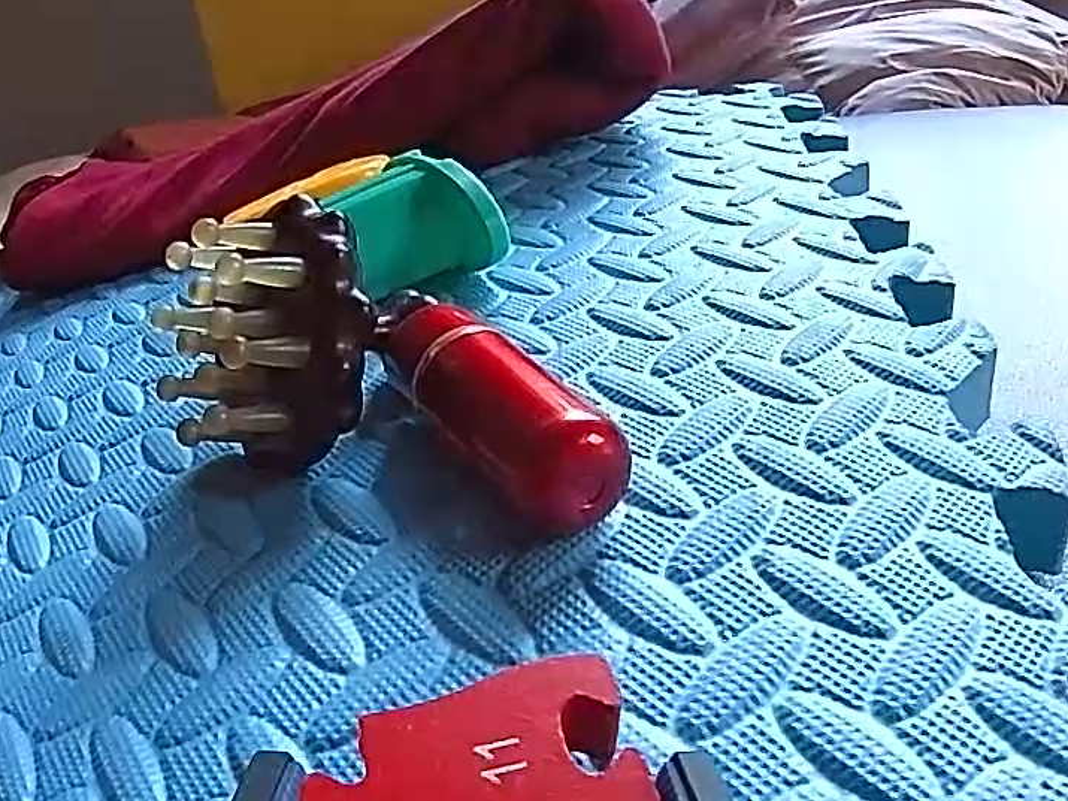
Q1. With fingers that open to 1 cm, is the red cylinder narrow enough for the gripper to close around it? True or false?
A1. False

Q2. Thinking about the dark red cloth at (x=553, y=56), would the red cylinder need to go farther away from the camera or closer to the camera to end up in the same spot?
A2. Farther

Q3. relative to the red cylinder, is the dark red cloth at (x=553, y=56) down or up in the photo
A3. Up

